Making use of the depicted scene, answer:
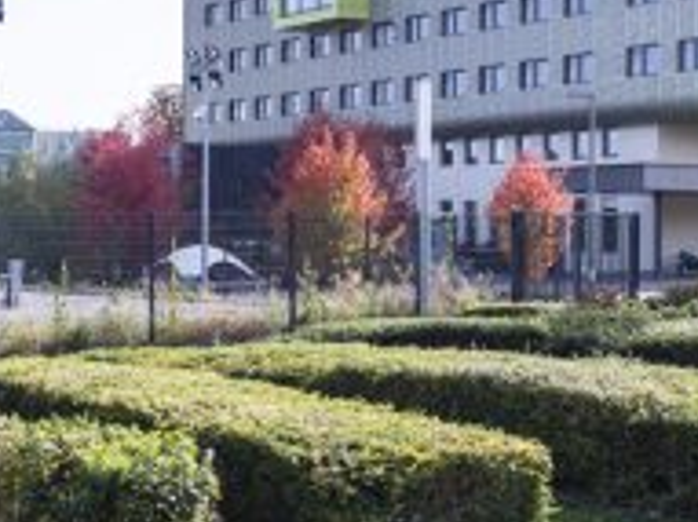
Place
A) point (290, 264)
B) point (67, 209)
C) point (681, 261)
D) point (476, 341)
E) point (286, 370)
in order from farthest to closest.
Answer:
point (681, 261) > point (67, 209) > point (290, 264) > point (476, 341) > point (286, 370)

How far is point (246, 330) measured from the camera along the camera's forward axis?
20.7 m

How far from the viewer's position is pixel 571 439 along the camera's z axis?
10.6m

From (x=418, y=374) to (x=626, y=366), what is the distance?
1691mm

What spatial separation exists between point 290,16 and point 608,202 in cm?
1689

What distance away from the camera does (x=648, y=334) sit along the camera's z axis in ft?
46.7

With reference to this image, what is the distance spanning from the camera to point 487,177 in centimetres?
5937

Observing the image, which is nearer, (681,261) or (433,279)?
(433,279)

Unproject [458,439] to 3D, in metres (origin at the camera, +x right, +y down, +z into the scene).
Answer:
(0.55, 0.95, 8.50)

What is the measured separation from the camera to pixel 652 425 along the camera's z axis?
33.2 feet

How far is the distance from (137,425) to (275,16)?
2271 inches

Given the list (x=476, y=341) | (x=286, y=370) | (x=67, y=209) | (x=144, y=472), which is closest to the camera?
(x=144, y=472)

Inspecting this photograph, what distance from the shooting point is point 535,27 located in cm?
5670

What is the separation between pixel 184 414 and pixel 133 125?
6037 centimetres

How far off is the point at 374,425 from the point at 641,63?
46472 mm

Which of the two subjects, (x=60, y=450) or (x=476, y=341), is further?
(x=476, y=341)

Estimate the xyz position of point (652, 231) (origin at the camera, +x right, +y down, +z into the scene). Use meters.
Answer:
(9.93, -1.05, 54.84)

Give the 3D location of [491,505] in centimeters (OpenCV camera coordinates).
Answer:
(69, 125, 823)

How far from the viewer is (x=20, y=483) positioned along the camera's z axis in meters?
7.09

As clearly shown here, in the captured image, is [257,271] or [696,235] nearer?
[257,271]

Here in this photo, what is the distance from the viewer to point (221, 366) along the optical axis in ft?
40.3

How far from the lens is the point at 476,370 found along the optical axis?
1137cm

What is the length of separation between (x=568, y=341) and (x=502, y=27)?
4488 centimetres
